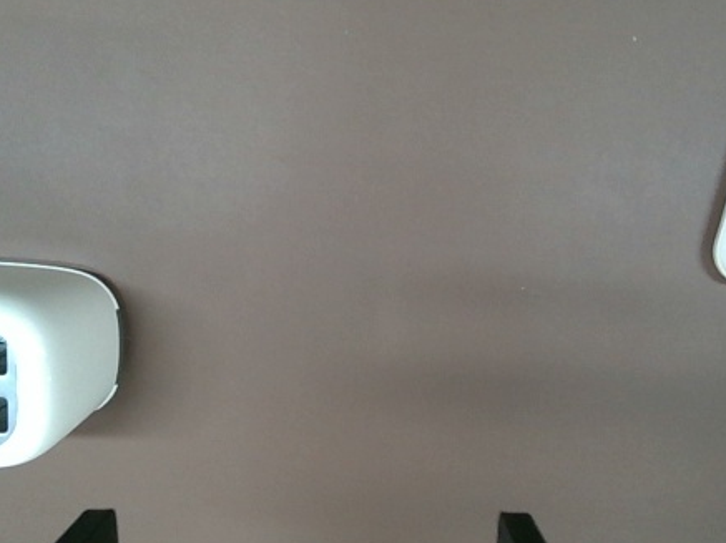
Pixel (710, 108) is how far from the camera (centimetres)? Approximately 61 centimetres.
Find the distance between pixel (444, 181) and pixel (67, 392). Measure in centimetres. Straight line: 36 centimetres.
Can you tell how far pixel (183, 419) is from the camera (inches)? Somewhere near 24 inches.
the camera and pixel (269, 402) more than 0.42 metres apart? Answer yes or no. Yes.
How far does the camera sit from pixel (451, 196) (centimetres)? Around 60 centimetres.
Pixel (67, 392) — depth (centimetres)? Depth: 47 centimetres.
